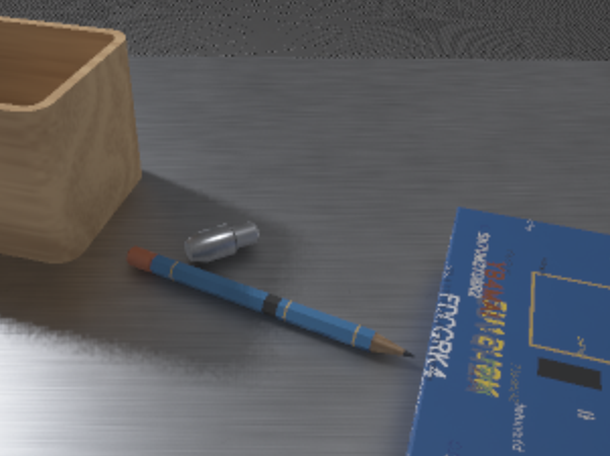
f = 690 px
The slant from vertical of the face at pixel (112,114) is 0°.
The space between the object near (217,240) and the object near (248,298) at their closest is 0.005 m.
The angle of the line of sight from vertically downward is 54°.
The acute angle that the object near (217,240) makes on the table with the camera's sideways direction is 30°.
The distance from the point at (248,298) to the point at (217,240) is 0.037 m.
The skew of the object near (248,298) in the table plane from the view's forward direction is 67°.
